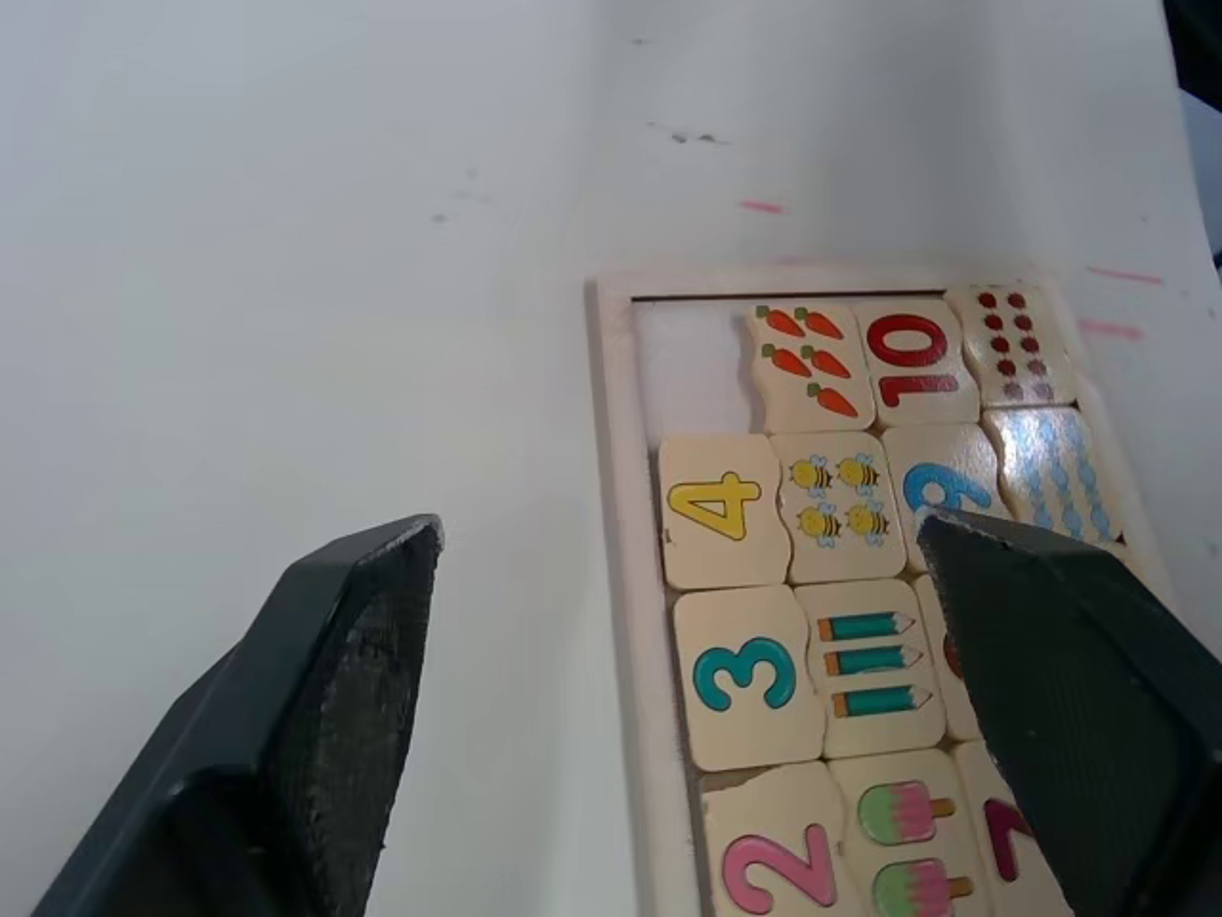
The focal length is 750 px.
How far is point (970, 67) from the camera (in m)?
0.236
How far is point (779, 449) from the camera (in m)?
0.178
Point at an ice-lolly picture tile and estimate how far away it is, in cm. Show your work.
Pixel: (722, 530)
Edges: (722, 436), (727, 587)
Apparent span = √((727 - 722)² + (587 - 436)²) = 151 px
Real span ≈ 3.6 cm
Depth = focal length × real span / apparent span = 750 × 3.6 / 151 = 17.9 cm
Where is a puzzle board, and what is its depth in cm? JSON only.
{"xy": [804, 402], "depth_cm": 18.3}
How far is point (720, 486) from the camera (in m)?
0.174
